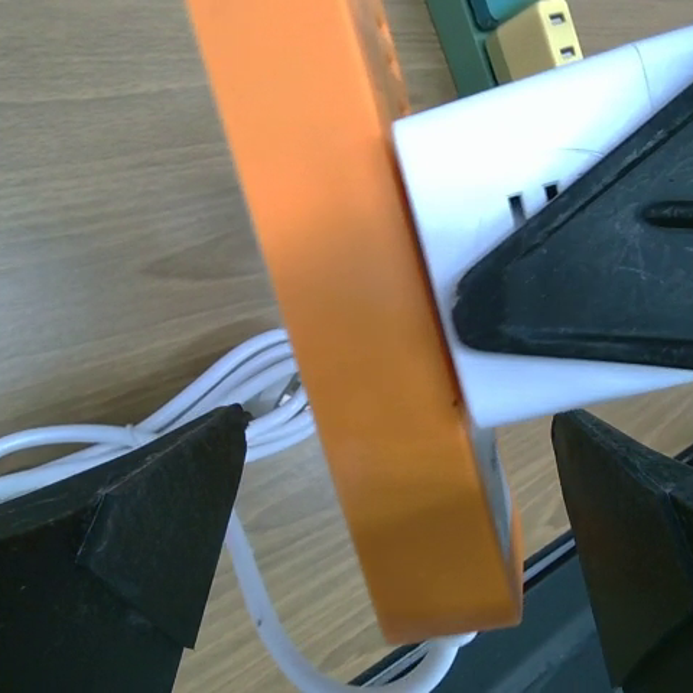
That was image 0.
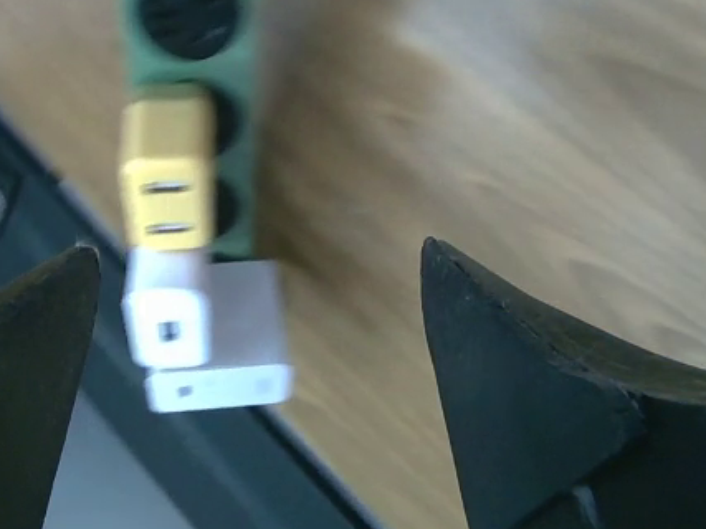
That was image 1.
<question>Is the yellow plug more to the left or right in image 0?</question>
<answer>right</answer>
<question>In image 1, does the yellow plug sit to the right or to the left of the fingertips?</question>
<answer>left</answer>
